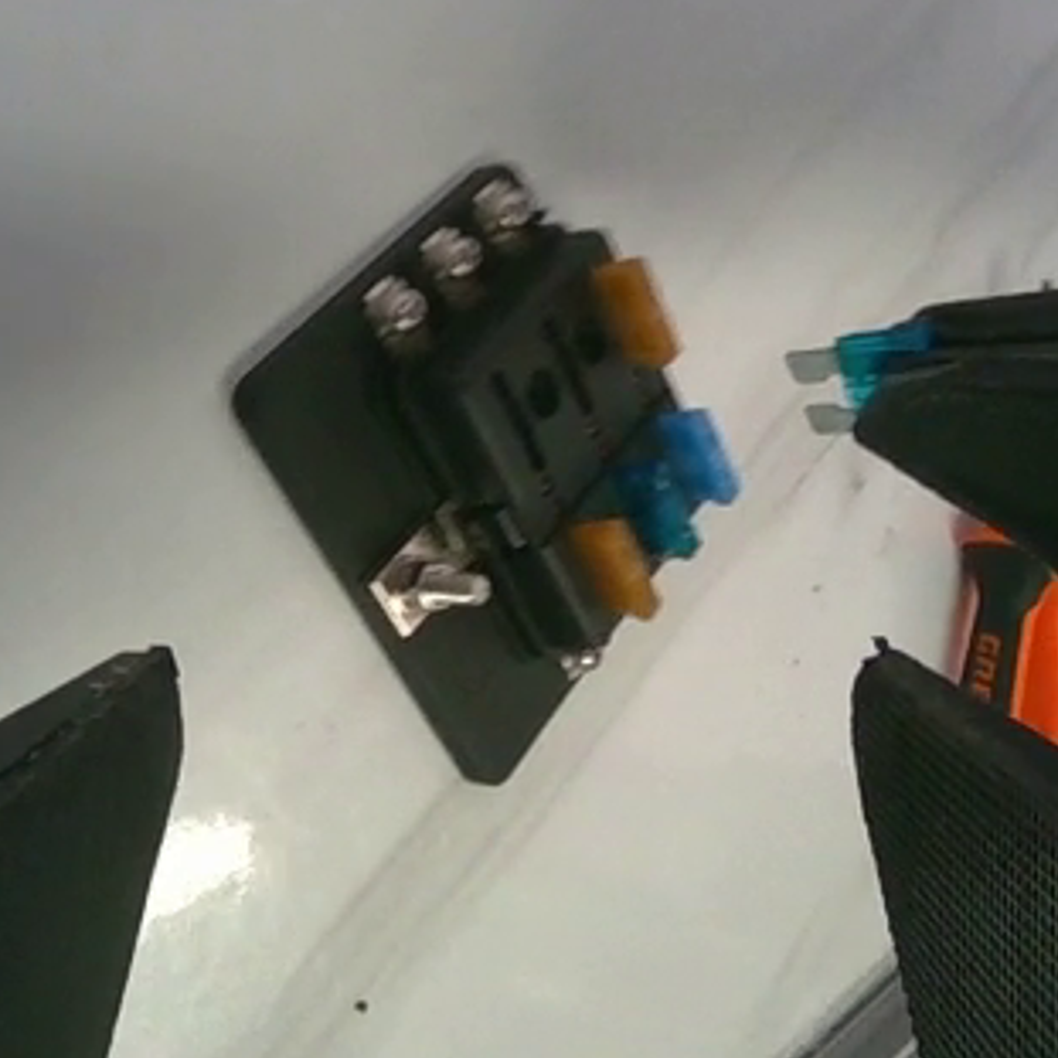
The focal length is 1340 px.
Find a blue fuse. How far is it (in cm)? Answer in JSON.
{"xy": [692, 440], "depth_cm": 23.0}
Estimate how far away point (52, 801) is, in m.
0.112
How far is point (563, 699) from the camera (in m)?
0.240
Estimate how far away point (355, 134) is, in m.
0.207
